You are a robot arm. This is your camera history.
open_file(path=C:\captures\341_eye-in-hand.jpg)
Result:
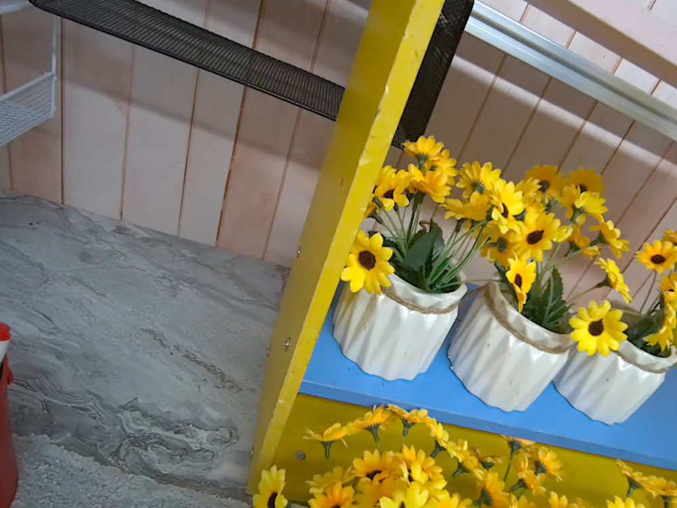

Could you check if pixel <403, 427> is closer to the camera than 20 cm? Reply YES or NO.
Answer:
NO
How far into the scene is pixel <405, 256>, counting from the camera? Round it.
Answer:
33 cm
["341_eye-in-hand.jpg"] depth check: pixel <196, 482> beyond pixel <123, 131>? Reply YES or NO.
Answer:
NO
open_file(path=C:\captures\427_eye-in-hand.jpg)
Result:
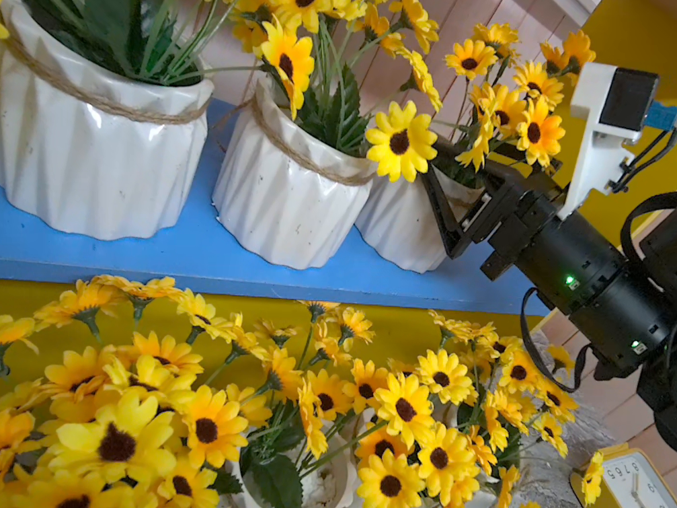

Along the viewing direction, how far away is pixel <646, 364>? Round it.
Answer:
27 cm
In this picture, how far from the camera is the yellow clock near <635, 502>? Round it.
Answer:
47 cm
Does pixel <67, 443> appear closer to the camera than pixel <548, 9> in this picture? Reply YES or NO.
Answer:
YES
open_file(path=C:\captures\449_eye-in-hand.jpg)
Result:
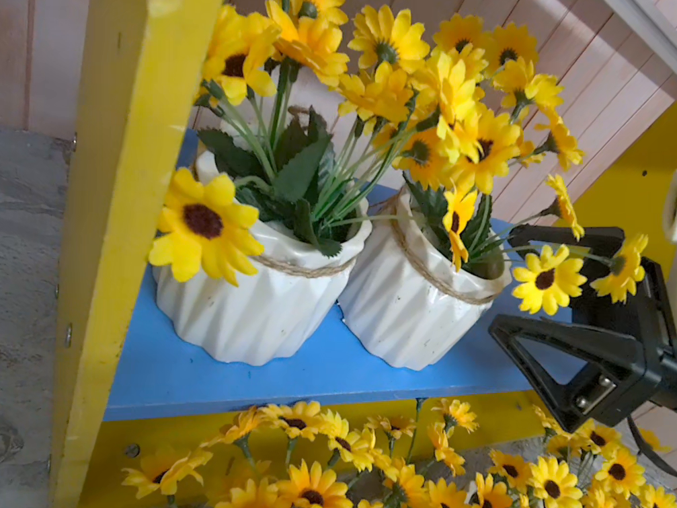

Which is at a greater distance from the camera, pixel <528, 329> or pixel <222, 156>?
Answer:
Pixel <528, 329>
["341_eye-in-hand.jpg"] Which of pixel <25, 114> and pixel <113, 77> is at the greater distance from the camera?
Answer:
Pixel <113, 77>
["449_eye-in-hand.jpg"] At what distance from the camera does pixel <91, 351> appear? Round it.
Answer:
17 cm
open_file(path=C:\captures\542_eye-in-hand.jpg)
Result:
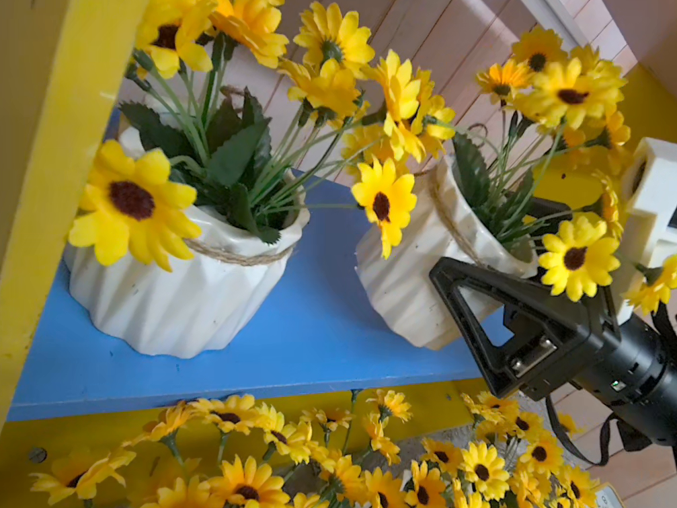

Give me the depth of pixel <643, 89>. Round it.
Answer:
45 cm
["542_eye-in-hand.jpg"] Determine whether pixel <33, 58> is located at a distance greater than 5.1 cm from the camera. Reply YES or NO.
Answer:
YES
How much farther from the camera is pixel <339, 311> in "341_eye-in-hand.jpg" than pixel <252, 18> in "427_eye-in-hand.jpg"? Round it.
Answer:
11 cm
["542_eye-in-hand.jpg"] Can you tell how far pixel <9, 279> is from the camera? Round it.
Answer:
14 cm
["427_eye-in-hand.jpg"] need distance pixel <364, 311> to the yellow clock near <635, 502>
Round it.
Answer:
43 cm
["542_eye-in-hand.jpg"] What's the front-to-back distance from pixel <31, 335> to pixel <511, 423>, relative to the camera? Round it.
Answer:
19 cm
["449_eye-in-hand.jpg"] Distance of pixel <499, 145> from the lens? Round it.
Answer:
20 cm
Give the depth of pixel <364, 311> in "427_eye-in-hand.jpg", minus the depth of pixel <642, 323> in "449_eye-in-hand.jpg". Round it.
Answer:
12 cm
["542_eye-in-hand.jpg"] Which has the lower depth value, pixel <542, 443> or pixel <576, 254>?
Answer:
Pixel <576, 254>
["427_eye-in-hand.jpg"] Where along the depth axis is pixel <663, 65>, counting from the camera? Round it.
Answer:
40 cm
